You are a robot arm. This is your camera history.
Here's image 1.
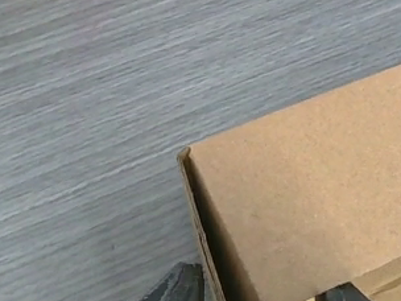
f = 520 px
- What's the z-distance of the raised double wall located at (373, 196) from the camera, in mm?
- approximately 127 millimeters
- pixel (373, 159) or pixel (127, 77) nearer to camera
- pixel (373, 159)
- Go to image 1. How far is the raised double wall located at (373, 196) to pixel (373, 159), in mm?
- approximately 10 millimeters
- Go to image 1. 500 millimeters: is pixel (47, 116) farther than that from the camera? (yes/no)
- no
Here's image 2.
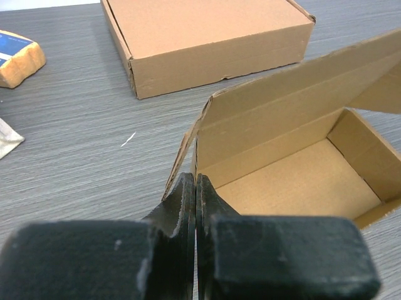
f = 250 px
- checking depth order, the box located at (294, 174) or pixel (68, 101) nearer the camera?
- the box located at (294, 174)
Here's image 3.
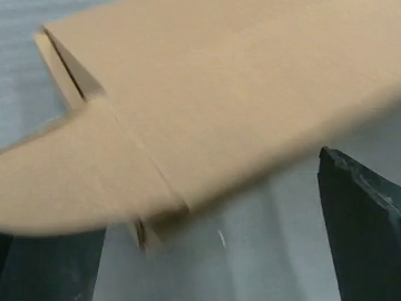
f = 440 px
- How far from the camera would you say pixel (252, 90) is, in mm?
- approximately 111 millimeters
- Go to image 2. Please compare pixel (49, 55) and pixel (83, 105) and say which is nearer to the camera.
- pixel (83, 105)
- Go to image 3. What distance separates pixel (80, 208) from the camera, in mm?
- approximately 93 millimeters
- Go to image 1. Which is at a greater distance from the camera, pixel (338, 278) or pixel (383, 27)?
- pixel (383, 27)
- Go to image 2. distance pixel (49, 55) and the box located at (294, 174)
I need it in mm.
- approximately 379 millimeters
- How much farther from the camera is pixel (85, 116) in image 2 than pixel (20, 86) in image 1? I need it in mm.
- 61 millimeters
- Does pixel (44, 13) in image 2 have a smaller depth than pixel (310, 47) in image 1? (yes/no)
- no
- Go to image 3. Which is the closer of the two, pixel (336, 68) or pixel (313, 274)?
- pixel (336, 68)
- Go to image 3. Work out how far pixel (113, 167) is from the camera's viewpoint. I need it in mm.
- approximately 101 millimeters
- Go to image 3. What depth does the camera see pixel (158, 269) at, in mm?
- approximately 199 millimeters
